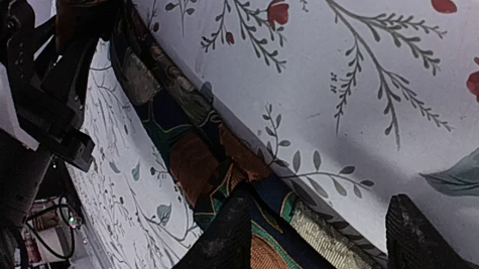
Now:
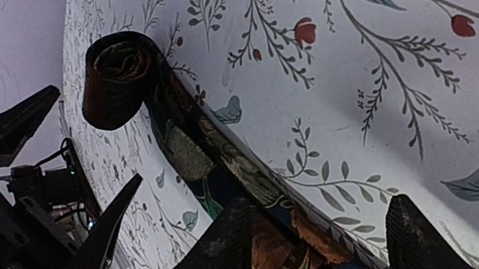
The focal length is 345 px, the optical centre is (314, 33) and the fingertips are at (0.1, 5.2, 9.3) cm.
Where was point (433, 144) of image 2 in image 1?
[411, 132]
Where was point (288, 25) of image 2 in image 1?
[261, 6]
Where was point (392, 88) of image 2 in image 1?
[367, 70]
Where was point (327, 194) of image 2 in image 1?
[298, 187]
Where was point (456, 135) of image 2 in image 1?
[436, 122]
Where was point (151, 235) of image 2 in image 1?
[128, 230]
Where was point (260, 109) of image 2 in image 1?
[232, 95]
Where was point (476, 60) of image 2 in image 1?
[458, 39]
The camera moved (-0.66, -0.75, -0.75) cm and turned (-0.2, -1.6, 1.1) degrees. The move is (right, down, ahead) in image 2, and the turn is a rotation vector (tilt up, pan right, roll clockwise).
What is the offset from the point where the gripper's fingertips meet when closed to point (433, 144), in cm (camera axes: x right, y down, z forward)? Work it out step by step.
Match in image 1: (411, 132)
Lens distortion: too large to triangulate
Estimated depth ~ 10.1 cm
Right of the camera ~ 3.8 cm
Down from the camera ~ 3.5 cm
From the fingertips = (right, down, depth) - fingertips = (3.8, 3.5, 10.1) - (0.1, 5.2, 9.3) = (3.7, -1.7, 0.8) cm
Between the fingers? maybe
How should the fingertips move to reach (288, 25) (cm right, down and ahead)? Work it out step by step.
Match in image 1: (261, 6)
Lens distortion: small
With the camera's turn undone = (261, 6) rotated by (0.2, 1.6, -1.1) degrees = (270, 6)
Disparity in y = 6 - 25 = -19 px
Pixels from centre = 6 - 33 = -27 px
Depth = (focal length * move down - pixels from centre * move ahead) / disparity = (345 * (-0.75) - (-27) * (-0.75)) / (-19) = (-258.75 - 20.25) / (-19) = -279 / (-19) = 14.7 cm
Right of the camera = (x - centre x) * depth / focal length = (288 - 314) * 14.7 / 345 = -1.1 cm
Down from the camera = (y - centre y) * depth / focal length = (25 - 33) * 14.7 / 345 = -0.3 cm
From the fingertips = (right, down, depth) - fingertips = (-1.1, -0.3, 14.7) - (0.1, 5.2, 9.3) = (-1.2, -5.5, 5.4) cm
Between the fingers? no
